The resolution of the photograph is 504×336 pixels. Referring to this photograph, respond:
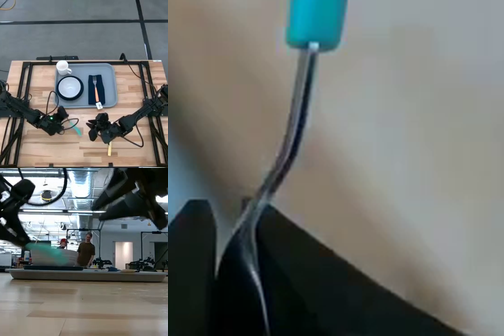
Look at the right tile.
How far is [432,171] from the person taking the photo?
0.164 m

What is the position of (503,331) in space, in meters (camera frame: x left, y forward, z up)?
(-0.039, 0.160, -0.039)

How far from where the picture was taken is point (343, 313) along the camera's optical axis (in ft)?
0.225

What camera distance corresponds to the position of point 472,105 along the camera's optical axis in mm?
154

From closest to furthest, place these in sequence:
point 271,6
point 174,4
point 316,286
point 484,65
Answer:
point 316,286, point 484,65, point 271,6, point 174,4

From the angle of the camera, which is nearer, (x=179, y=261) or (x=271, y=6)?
(x=179, y=261)

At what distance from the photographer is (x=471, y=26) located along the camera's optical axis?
0.495ft

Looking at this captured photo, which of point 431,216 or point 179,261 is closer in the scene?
point 179,261

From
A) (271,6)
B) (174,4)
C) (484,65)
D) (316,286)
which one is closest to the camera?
(316,286)

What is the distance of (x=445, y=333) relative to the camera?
0.067m

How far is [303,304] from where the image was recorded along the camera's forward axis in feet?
0.229

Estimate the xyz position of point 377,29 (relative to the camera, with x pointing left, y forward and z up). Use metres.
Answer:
(-0.011, 0.166, 0.038)

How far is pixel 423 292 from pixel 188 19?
0.417 ft

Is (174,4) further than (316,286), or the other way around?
(174,4)

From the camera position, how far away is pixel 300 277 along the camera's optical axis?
0.076 m

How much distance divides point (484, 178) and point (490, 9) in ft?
0.132

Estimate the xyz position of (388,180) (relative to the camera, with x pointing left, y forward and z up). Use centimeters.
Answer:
(-1.3, 17.3, -0.3)

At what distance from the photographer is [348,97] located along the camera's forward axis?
176mm

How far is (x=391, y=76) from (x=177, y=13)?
99 millimetres

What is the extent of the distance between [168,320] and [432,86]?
0.369 ft

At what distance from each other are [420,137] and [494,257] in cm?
3.4

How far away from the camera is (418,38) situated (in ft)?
0.522
